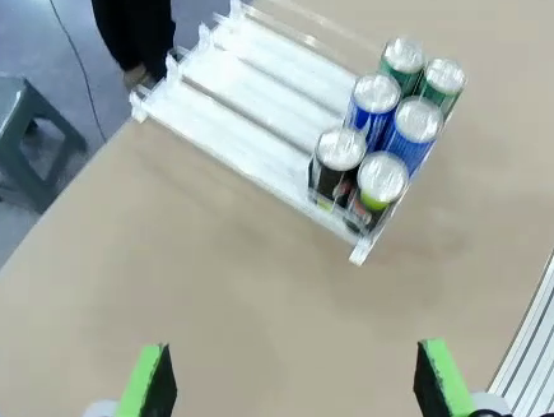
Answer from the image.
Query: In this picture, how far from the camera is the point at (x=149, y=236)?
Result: I'd estimate 56.4 cm.
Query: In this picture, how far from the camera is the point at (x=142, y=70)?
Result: I'd estimate 159.3 cm.
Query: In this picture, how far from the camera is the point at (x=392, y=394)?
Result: I'd estimate 49.3 cm.
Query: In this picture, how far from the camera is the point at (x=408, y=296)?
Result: I'd estimate 53.6 cm.
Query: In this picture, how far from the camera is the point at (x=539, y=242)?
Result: I'd estimate 56.1 cm.
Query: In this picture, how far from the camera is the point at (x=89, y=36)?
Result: I'd estimate 185.7 cm.
